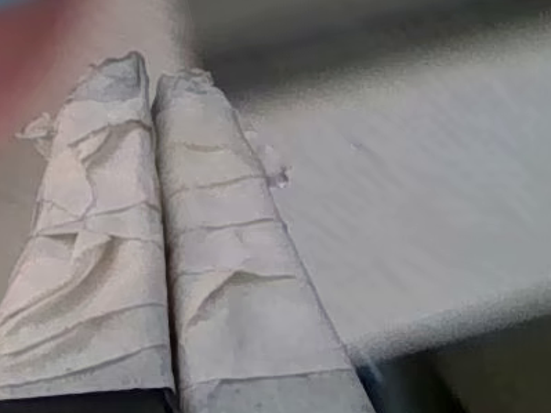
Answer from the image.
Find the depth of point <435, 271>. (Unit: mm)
approximately 371 millimetres
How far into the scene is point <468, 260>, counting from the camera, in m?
approximately 0.376 metres
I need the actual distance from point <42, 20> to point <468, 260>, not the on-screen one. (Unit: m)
approximately 0.188 metres
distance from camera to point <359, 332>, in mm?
approximately 362 millimetres
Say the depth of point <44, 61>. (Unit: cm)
approximately 30.9 centimetres
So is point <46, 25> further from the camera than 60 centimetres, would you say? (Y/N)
N
